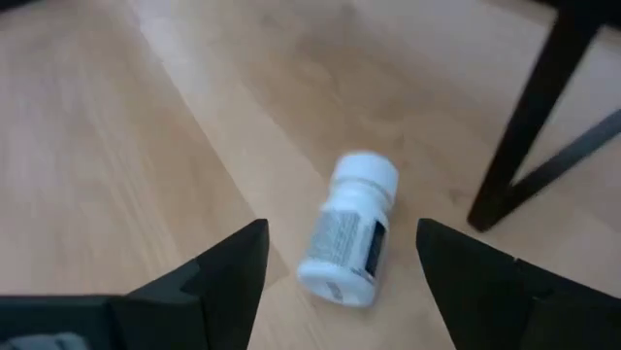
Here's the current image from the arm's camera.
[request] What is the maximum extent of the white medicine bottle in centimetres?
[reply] 7.4 cm
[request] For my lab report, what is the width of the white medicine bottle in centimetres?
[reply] 3.1 cm
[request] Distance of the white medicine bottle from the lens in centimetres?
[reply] 13.2 cm
